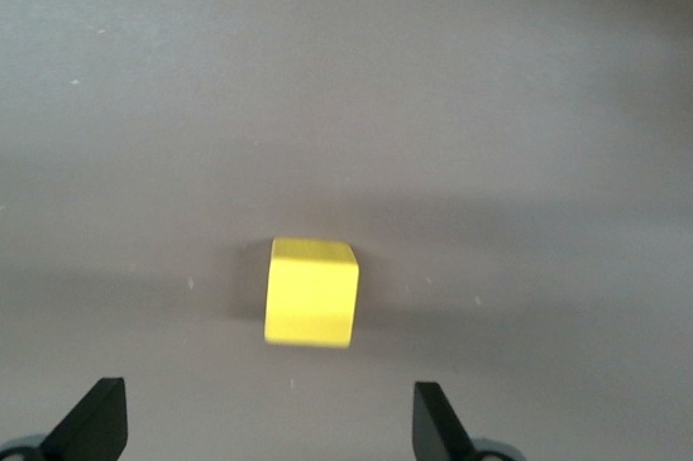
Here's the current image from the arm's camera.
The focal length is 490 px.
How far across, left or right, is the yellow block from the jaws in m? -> 0.015 m to the right.
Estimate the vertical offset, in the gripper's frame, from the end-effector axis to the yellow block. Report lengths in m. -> 0.015 m up.
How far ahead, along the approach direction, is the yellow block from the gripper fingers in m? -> 0.111 m.
